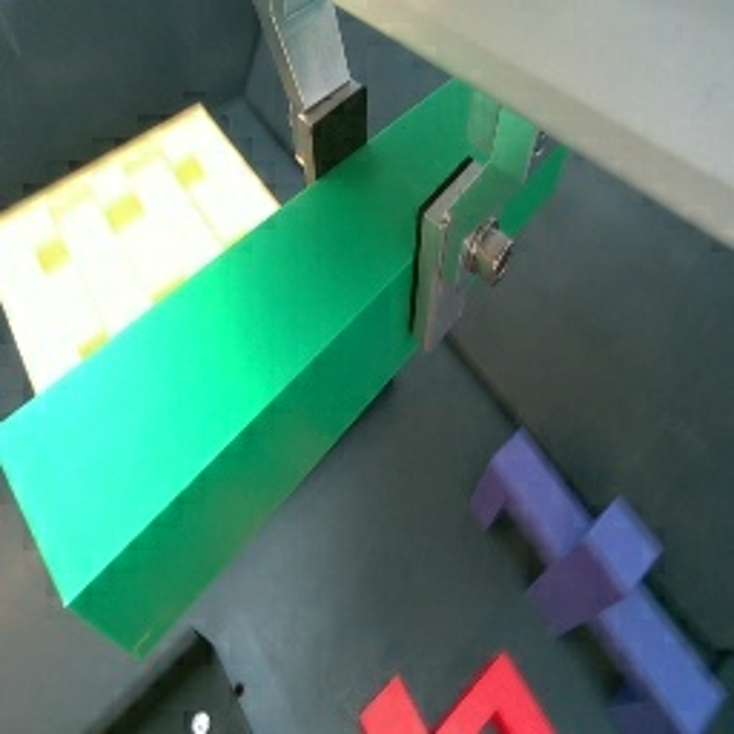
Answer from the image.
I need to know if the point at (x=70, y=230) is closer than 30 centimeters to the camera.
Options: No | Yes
No
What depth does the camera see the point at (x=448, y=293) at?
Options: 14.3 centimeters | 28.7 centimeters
14.3 centimeters
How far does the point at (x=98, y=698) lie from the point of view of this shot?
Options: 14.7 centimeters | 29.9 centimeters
29.9 centimeters
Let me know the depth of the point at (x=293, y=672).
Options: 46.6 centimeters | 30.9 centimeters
30.9 centimeters
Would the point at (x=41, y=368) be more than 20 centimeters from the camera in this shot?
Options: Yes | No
Yes
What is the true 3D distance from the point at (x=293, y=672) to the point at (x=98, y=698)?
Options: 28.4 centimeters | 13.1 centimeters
13.1 centimeters
